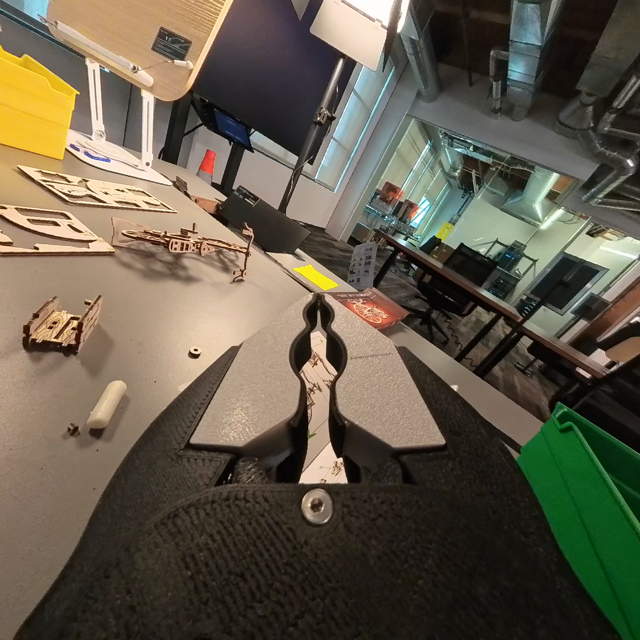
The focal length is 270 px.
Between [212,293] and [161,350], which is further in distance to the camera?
[212,293]

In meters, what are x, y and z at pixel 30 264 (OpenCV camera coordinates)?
(-0.234, -0.045, 0.216)

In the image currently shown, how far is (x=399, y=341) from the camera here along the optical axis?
1.514ft

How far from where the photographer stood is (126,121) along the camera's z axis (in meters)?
2.341

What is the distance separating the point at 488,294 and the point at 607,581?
2.293 m

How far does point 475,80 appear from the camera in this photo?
158.69 inches

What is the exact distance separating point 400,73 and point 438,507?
20.127ft

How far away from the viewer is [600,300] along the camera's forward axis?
3.249 meters

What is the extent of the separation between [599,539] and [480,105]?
221.24 inches

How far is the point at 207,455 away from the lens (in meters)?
0.063

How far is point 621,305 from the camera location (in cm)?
352.3

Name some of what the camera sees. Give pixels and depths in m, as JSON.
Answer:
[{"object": "instruction sheet", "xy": [320, 377], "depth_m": 0.243}, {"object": "black box", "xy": [264, 225], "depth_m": 0.631}]

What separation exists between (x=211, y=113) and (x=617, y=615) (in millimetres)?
1944

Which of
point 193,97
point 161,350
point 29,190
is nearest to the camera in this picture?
point 161,350

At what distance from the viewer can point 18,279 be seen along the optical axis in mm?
199

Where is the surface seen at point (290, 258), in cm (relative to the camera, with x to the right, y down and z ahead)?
(-6.1, -12.8, 56.4)

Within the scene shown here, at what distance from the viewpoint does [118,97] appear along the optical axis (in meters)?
2.220

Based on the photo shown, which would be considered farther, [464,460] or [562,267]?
[562,267]
